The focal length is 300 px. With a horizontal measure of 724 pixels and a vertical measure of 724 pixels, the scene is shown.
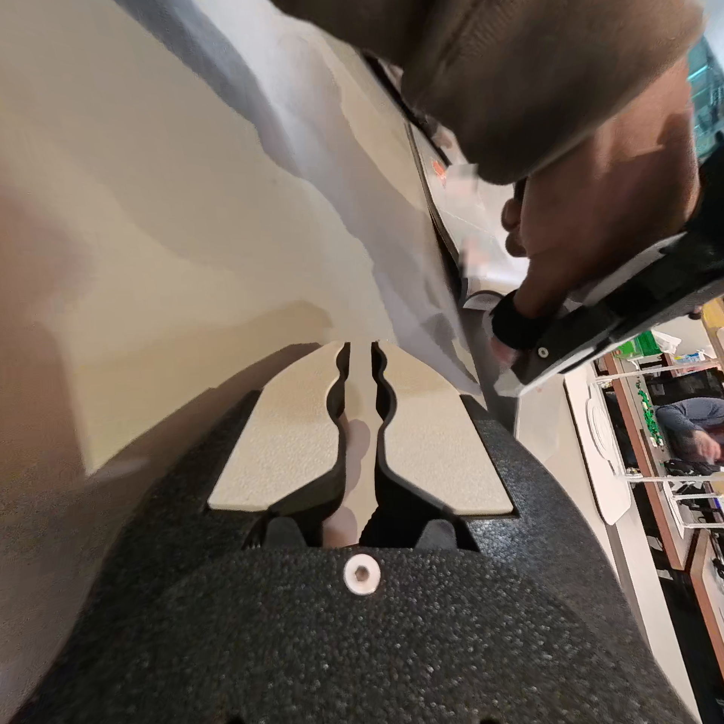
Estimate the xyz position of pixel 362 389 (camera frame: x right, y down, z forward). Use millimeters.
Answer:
(0, 15, 171)

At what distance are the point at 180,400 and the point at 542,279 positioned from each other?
17.2 cm

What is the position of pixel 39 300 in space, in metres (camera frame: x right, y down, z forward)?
(-0.100, -0.019, 0.094)

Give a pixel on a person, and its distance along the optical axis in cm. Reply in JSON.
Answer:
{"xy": [693, 423], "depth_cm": 169.6}

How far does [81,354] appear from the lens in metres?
0.10

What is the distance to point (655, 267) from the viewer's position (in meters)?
0.12

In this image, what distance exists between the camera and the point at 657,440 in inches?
60.19

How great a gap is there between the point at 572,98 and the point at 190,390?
0.567 feet

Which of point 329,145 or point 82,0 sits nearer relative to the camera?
point 82,0

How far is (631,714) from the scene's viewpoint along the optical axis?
0.125 ft

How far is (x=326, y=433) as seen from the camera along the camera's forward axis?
81 mm

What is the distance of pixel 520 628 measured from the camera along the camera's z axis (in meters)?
0.04

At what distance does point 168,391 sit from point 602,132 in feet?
0.62

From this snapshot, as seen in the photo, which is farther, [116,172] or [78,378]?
[116,172]

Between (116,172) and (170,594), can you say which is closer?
(170,594)

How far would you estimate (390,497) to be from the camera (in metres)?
0.07

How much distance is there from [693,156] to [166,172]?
0.679 feet

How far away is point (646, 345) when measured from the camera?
1.61m
